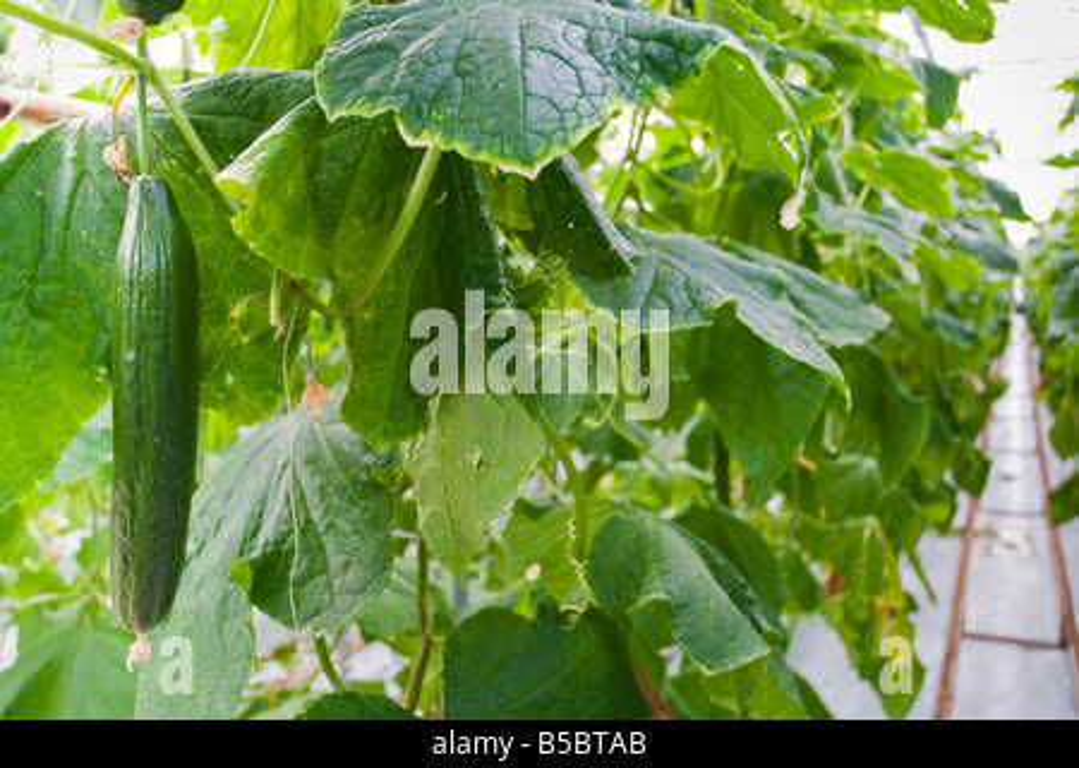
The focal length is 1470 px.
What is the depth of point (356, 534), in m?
1.218
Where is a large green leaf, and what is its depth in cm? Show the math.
Pixel: (346, 236)
Opposite edges: (296, 109), (423, 418)
Size in pixels = √((423 − 296)² + (418 − 109)²) = 334 px
True size ≈ 23.6 cm
Depth = focal length × true size / size in pixels = 1470 × 23.6 / 334 = 103.9 cm
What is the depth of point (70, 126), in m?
1.072
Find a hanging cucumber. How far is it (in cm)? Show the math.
Pixel: (154, 402)
Opposite edges: (140, 637), (159, 181)
Size in pixels = √((159 − 140)² + (637 − 181)²) = 456 px
True size ≈ 29.0 cm
Depth = focal length × true size / size in pixels = 1470 × 29.0 / 456 = 93.5 cm
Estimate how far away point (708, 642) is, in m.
1.233
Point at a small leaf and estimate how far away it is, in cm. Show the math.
Pixel: (540, 670)
Opposite edges: (447, 663), (631, 675)
Size in pixels = √((631 − 447)² + (675 − 663)²) = 184 px
True size ≈ 16.5 cm
Depth = focal length × true size / size in pixels = 1470 × 16.5 / 184 = 131.8 cm
